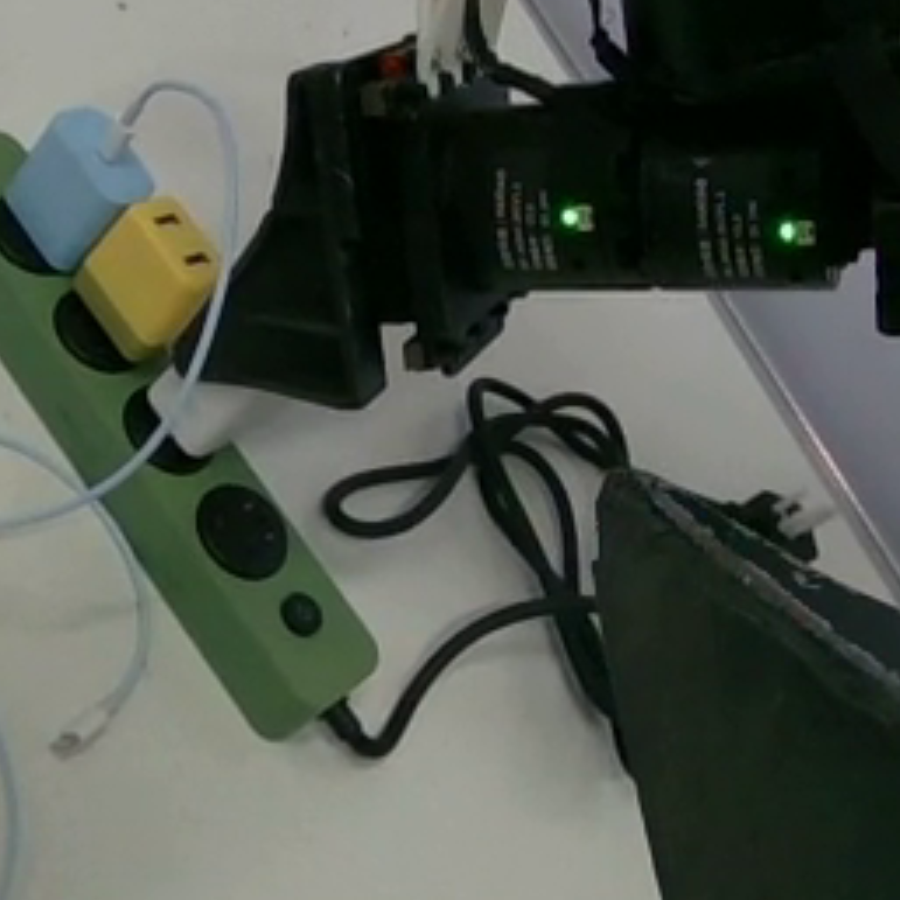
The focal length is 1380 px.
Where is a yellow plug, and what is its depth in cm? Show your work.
Location: (145, 278)
Edge pixels: (102, 323), (198, 226)
Apparent size = sqrt((198 - 102)**2 + (323 - 226)**2) = 136 px
Real size ~ 4.8 cm
Depth = focal length * real size / apparent size = 1380 * 4.8 / 136 = 48.7 cm
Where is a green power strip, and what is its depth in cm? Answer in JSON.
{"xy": [285, 646], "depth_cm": 46.4}
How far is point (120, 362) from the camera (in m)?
0.493
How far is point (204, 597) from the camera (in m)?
0.470
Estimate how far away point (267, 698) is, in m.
0.462
